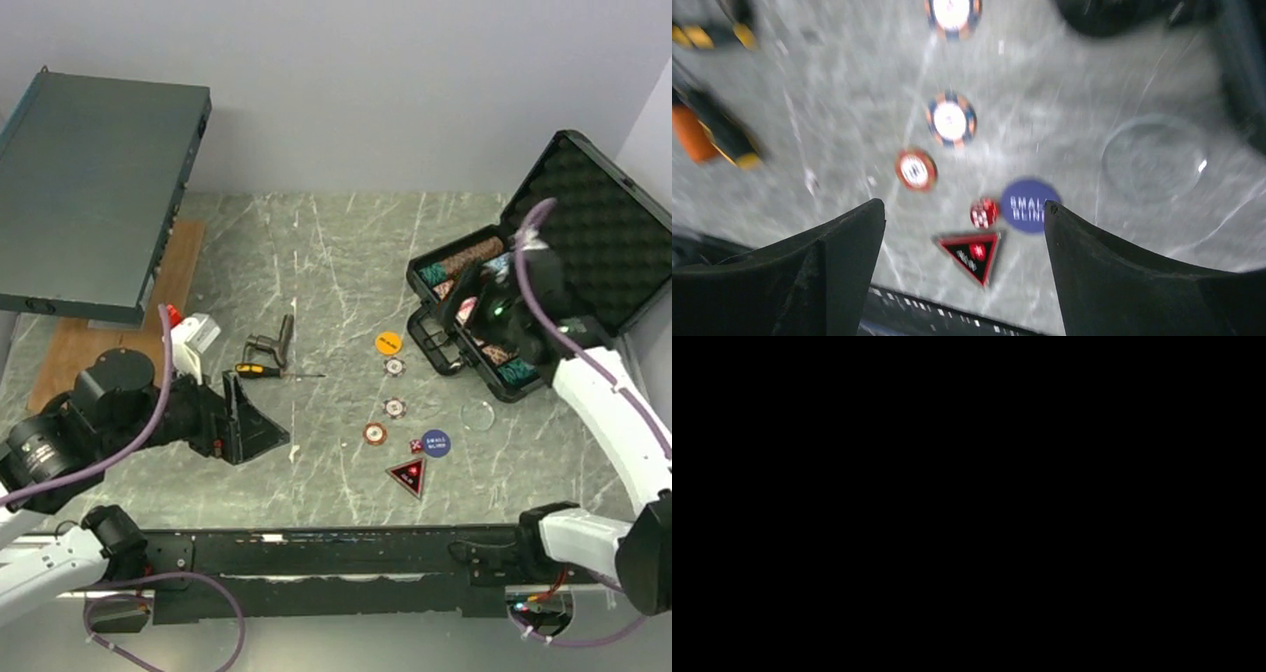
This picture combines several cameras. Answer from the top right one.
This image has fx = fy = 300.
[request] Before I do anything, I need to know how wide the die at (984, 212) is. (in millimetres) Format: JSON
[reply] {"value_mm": 24}
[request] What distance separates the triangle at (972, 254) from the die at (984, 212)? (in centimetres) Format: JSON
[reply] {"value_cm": 4.7}
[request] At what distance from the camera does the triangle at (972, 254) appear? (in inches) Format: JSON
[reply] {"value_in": 10.7}
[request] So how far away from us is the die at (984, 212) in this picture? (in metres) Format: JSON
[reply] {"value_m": 0.249}
